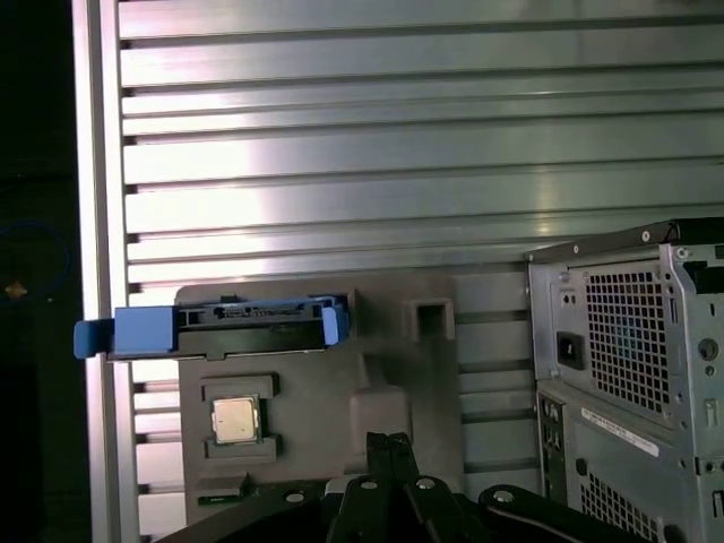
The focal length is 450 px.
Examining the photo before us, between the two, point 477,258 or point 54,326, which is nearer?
point 477,258

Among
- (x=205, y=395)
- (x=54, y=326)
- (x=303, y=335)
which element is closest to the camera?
(x=303, y=335)

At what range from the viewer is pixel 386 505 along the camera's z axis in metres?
0.10

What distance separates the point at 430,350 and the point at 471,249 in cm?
8.7

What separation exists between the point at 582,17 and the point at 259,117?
279 millimetres

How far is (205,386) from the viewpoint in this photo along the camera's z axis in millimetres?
336

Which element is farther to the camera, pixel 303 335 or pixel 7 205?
pixel 7 205

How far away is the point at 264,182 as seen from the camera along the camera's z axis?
359 millimetres

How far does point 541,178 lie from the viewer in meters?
0.36

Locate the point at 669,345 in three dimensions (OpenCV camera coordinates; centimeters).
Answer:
(13.8, 3.1, 19.8)

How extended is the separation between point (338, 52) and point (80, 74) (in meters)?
0.21

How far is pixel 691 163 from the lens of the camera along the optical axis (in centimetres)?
36.6

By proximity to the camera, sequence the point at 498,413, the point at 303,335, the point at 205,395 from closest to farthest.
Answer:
the point at 303,335 → the point at 205,395 → the point at 498,413

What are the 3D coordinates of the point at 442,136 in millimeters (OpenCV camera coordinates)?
(65, -114, 363)

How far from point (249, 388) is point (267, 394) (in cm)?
1.5

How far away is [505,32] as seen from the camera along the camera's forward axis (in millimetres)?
366

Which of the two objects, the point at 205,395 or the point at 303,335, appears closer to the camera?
the point at 303,335

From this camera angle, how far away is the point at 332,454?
345mm

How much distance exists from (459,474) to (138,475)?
0.25 meters

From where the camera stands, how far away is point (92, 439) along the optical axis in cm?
34.8

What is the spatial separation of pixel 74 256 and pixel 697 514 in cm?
130.6

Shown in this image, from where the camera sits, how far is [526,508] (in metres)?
0.10

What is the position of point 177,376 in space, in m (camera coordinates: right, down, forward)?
(-0.146, 0.078, 0.351)
